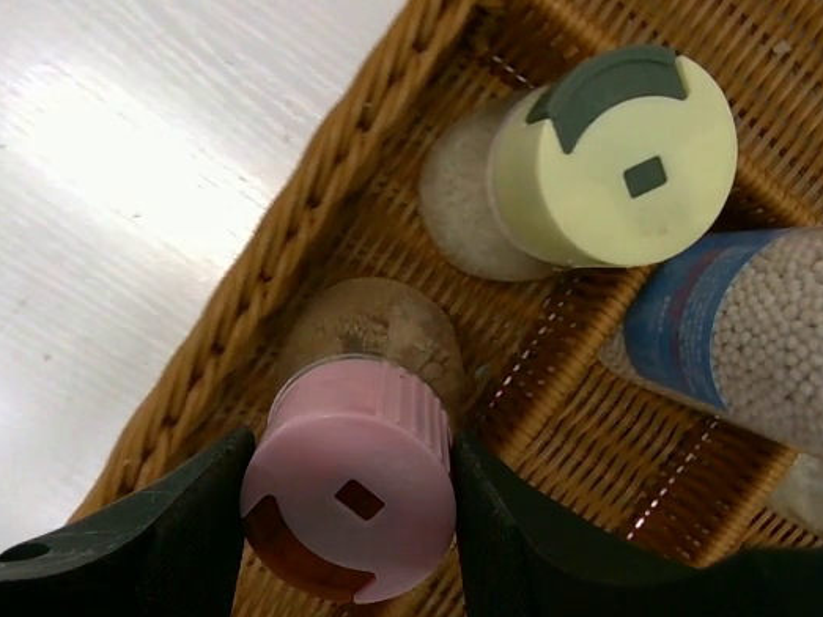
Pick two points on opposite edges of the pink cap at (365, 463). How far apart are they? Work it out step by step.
True span: about 5.3 cm
Edge pixels: (314, 591), (404, 371)
Apparent span = sqrt((404 - 314)^2 + (591 - 371)^2) = 238 px
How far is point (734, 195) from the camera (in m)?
0.200
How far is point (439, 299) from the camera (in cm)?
24.5
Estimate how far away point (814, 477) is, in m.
0.224
